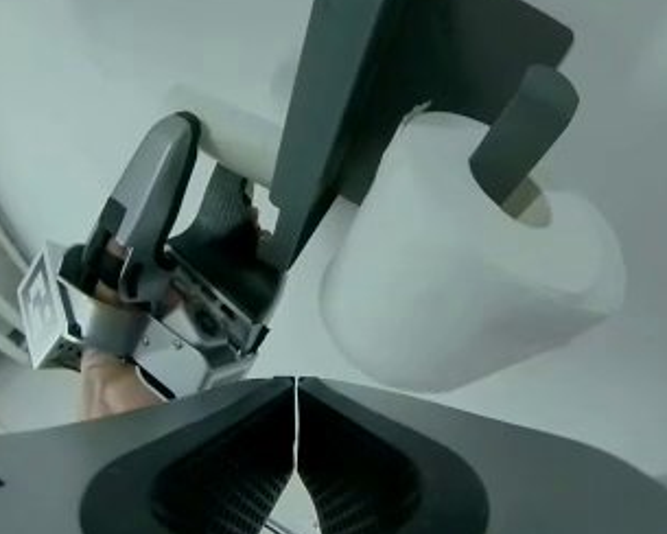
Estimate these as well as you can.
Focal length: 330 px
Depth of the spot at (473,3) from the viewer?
The spot at (473,3) sits about 0.13 m away.
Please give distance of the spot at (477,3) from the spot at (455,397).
0.41 m or so.
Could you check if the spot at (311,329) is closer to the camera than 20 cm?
no
